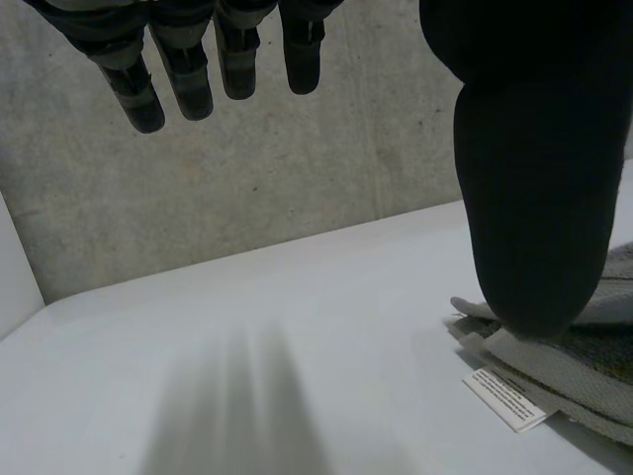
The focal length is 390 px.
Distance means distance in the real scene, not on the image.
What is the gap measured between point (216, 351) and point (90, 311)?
0.274 metres

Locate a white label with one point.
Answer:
(504, 399)

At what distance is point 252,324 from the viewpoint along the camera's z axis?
1.261 ft

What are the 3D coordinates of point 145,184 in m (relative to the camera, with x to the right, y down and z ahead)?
(-0.270, -0.089, 0.608)

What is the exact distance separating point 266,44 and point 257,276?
0.367 m

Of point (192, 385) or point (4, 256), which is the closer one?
point (192, 385)

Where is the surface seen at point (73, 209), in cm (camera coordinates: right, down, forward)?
(-37.5, -4.9, 59.3)

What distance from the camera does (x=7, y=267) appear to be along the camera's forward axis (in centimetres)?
52.4

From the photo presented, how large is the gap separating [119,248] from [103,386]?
0.345 m

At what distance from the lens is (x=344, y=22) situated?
2.052 ft

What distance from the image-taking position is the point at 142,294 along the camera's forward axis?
1.774 ft

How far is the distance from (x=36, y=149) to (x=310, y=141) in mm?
412

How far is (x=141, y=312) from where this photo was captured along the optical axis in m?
0.475

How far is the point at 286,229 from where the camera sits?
0.670 metres

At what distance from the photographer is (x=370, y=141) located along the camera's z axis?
673 mm

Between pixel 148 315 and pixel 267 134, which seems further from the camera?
pixel 267 134

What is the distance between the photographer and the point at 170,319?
436 mm
